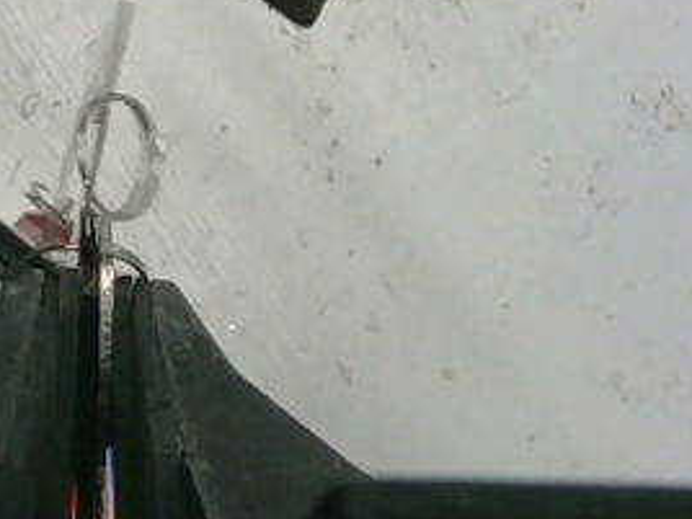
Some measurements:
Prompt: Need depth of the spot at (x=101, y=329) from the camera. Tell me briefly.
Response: In this image, the depth of the spot at (x=101, y=329) is roughly 5 inches.

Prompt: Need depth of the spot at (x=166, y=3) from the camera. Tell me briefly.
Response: In this image, the depth of the spot at (x=166, y=3) is roughly 19 inches.

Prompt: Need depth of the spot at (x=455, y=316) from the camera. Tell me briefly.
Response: In this image, the depth of the spot at (x=455, y=316) is roughly 20 inches.

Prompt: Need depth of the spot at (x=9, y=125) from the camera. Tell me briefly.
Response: In this image, the depth of the spot at (x=9, y=125) is roughly 18 inches.

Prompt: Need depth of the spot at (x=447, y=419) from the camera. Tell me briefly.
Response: In this image, the depth of the spot at (x=447, y=419) is roughly 20 inches.

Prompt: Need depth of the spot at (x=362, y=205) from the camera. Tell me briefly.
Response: In this image, the depth of the spot at (x=362, y=205) is roughly 20 inches.

